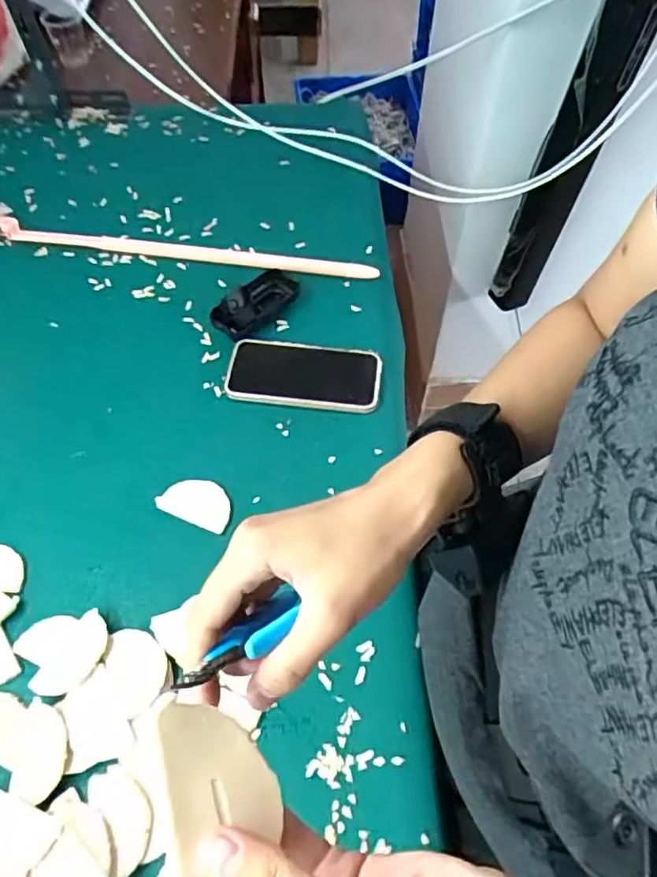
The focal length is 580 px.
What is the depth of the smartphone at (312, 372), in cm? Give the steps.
Edges: (228, 367), (380, 384)
True size across the line of sight ≈ 16.6 cm
Size in pixels = √((380 − 228)² + (384 − 367)²) = 153 px
Distance = focal length × true size ÷ size in pixels = 580 × 16.6 ÷ 153 = 62.9 cm
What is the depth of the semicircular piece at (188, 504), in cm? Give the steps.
Edges: (155, 497), (225, 528)
True size across the line of sight ≈ 7.4 cm
Size in pixels = √((225 − 155)² + (528 − 497)²) = 77 px
Distance = focal length × true size ÷ size in pixels = 580 × 7.4 ÷ 77 = 55.7 cm
